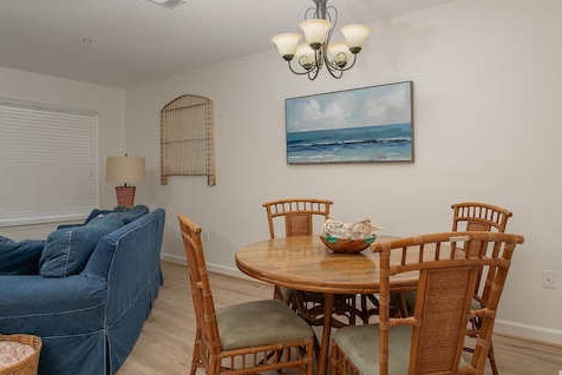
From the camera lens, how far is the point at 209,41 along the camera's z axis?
3.59 m

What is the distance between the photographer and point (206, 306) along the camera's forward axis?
153cm

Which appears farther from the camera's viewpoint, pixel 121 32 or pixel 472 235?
pixel 121 32

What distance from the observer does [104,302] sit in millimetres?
2041

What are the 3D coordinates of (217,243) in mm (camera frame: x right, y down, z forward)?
(-752, 664, 4358)

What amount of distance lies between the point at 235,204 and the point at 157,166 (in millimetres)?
1576

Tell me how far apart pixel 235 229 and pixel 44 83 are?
3.12 meters

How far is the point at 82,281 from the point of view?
6.58 feet

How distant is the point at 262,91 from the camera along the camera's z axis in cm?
393

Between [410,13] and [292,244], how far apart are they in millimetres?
2147

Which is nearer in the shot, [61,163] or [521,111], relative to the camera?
[521,111]

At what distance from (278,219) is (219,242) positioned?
0.93 meters

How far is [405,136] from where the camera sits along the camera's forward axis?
2999mm

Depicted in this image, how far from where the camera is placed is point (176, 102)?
4.80 meters

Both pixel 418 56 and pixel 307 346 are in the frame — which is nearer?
pixel 307 346

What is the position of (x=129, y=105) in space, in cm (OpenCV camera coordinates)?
(-227, -123, 545)

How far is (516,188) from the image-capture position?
102 inches

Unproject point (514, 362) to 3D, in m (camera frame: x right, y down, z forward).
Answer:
(1.42, 1.07, 2.27)

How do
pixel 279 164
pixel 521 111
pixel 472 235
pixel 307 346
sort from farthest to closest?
pixel 279 164
pixel 521 111
pixel 307 346
pixel 472 235

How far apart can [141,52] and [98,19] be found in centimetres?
84

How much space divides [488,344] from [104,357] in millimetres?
1906

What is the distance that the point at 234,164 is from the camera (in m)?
4.21

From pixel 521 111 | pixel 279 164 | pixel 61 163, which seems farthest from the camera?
pixel 61 163
